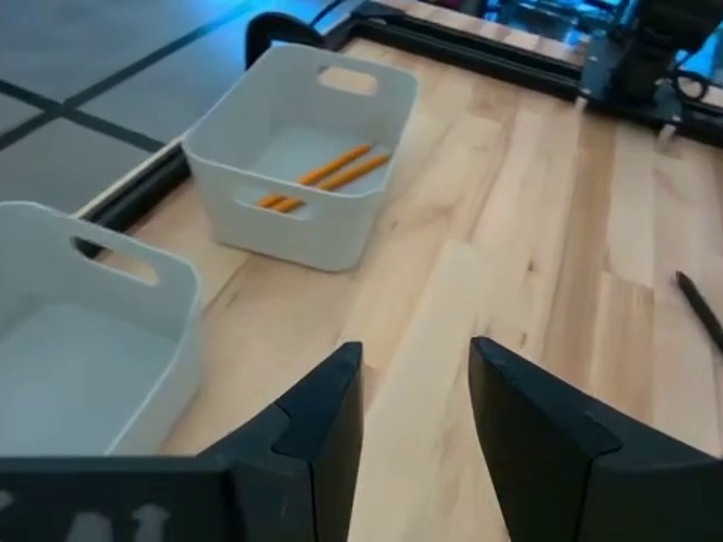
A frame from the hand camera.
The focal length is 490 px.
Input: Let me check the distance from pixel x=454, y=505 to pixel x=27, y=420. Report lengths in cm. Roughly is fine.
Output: About 24 cm.
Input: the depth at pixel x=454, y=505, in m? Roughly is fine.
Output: About 0.27 m.
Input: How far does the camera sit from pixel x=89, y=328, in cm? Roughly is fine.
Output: About 31 cm.
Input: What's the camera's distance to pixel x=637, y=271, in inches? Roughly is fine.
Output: About 16 in.
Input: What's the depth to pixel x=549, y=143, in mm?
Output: About 539 mm.
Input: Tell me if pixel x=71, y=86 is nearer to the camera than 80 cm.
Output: Nope.
